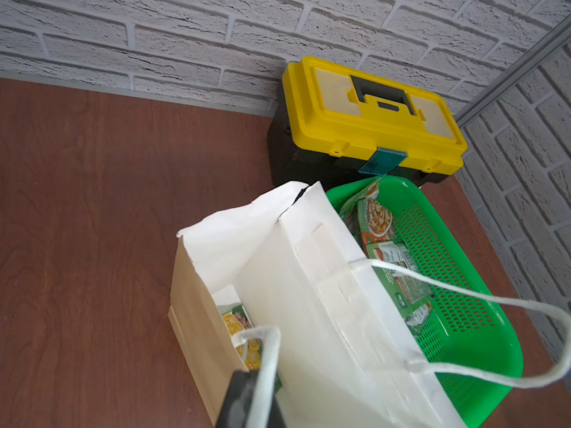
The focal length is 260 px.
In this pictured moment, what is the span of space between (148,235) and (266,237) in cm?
23.0

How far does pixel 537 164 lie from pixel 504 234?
0.170m

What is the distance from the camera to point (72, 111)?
44.4 cm

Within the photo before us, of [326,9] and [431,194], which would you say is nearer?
[326,9]

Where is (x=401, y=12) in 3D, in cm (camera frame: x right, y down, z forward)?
(22.2, -36.9, 56.4)

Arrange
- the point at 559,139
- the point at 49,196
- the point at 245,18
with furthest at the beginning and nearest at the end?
the point at 559,139 → the point at 245,18 → the point at 49,196

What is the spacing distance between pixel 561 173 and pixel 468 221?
194 millimetres

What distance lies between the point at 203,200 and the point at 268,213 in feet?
0.849

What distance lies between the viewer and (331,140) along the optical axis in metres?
0.444

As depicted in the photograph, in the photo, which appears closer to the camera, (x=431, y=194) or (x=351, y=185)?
(x=351, y=185)

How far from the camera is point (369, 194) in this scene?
50.9 centimetres

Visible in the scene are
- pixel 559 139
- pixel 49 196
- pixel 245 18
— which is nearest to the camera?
pixel 49 196

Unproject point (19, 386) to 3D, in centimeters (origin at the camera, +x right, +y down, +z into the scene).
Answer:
(-31.3, 19.0, 26.1)

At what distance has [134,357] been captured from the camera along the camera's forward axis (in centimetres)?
32.2

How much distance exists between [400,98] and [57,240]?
633 mm

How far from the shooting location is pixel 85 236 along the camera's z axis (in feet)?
1.186

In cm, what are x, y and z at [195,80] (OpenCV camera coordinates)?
(-20.1, -27.5, 57.0)

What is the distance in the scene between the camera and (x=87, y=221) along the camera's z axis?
0.373 m

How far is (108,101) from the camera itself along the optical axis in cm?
48.4

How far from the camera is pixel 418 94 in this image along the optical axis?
0.566 metres

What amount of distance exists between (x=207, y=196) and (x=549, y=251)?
2.587ft

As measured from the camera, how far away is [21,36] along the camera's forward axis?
41.7 centimetres

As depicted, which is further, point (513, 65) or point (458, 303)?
point (513, 65)
